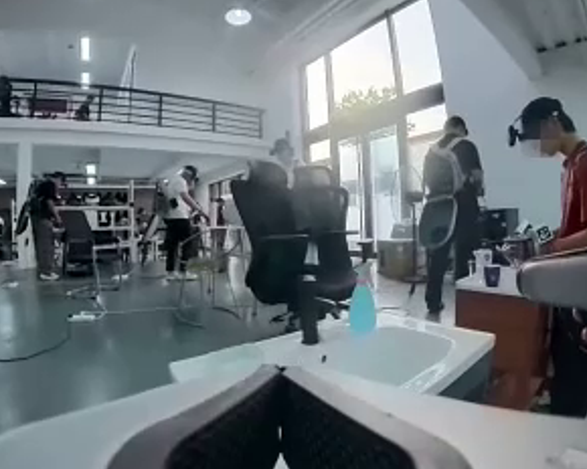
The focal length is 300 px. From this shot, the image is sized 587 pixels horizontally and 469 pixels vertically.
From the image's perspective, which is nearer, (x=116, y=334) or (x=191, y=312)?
(x=116, y=334)

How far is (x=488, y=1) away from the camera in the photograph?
172.5 centimetres

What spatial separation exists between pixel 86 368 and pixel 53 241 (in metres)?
3.295

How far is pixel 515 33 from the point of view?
2.090 metres

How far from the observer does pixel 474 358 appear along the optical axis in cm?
64.1

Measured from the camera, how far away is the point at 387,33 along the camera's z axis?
15.259 feet

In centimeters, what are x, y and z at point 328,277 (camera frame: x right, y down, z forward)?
(19.4, 23.8, 166.1)

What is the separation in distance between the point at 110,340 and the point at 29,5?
21.856ft

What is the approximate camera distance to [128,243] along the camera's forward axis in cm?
541.6

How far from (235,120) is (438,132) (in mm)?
4560

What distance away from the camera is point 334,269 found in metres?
1.901

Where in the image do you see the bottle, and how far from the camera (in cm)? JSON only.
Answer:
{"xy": [363, 302], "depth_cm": 87.5}

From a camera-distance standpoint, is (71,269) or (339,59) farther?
(339,59)

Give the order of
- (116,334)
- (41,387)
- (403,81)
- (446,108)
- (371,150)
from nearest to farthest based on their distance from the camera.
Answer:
1. (41,387)
2. (116,334)
3. (446,108)
4. (403,81)
5. (371,150)

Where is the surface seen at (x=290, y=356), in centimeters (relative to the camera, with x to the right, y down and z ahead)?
(-0.5, 29.5, 71.3)

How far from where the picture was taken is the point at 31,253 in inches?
166.46

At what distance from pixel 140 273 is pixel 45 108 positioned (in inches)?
157.83

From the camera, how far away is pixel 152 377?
1.438 m
